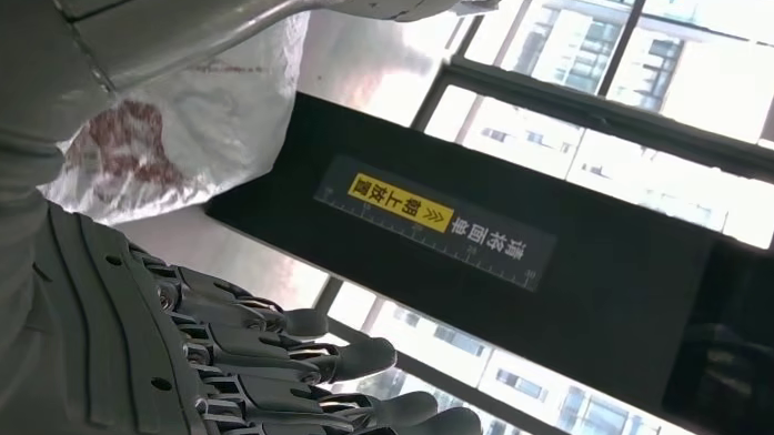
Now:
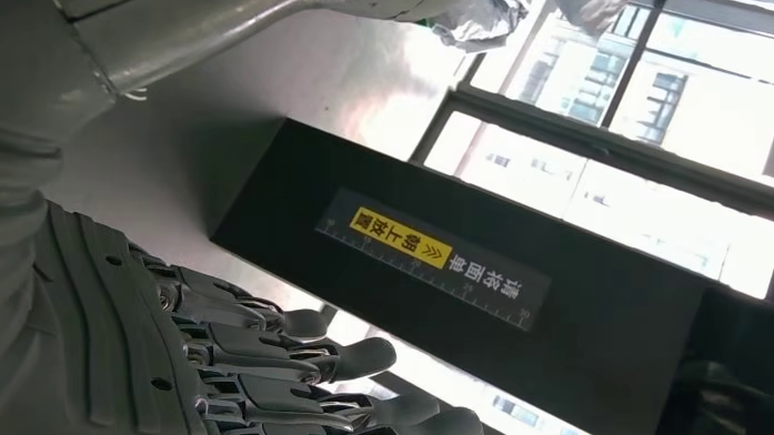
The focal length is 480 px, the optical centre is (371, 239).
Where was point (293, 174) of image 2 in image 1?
[289, 144]
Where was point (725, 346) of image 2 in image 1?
[735, 299]
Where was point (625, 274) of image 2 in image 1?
[631, 231]
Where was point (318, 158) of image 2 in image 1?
[313, 126]
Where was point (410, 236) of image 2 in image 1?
[410, 201]
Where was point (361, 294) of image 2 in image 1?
[363, 262]
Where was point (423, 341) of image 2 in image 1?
[429, 307]
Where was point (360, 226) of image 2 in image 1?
[359, 193]
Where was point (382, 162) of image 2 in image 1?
[380, 126]
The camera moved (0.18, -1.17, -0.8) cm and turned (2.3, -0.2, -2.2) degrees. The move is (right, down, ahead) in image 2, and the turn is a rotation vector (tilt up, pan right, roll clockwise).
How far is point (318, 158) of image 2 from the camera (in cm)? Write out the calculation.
Same point in image 1: (313, 126)
Lens distortion: small
Corrected for the turn = (313, 126) rotated by (-2.3, 0.2, 2.2) degrees = (319, 144)
Parallax in y = 144 - 158 = -14 px
Pixels from centre = 144 - 239 = -95 px
Depth = (focal length · move down - pixels from centre · move ahead) / parallax = (480 · (-1.17) - (-95) · (-0.8)) / (-14) = (-561.6 - 76) / (-14) = -637.6 / (-14) = 45.5 cm
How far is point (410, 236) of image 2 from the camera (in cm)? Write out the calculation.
Same point in image 1: (410, 201)
Lens distortion: small
Corrected for the turn = (410, 201) rotated by (-2.3, 0.2, 2.2) degrees = (413, 222)
Parallax in y = 222 - 236 = -14 px
Pixels from centre = 222 - 239 = -17 px
Depth = (focal length · move down - pixels from centre · move ahead) / parallax = (480 · (-1.17) - (-17) · (-0.8)) / (-14) = (-561.6 - 13.6) / (-14) = -575.2 / (-14) = 41.1 cm
